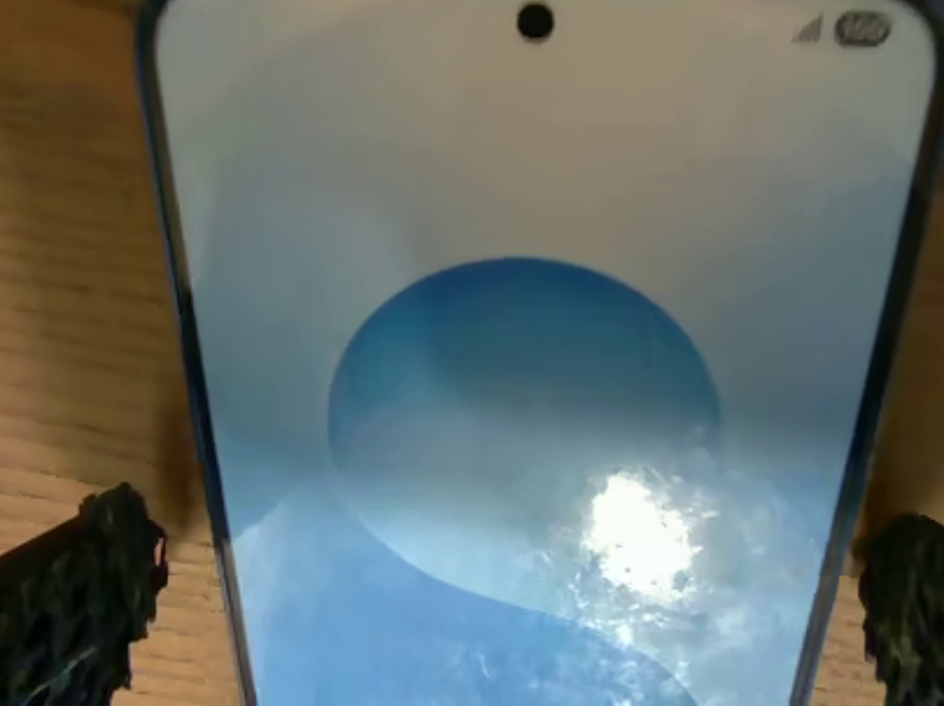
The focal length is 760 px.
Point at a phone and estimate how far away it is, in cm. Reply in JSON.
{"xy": [546, 178], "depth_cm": 7.2}
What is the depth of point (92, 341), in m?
0.092
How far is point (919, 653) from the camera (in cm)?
8.6
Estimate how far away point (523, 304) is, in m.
0.077
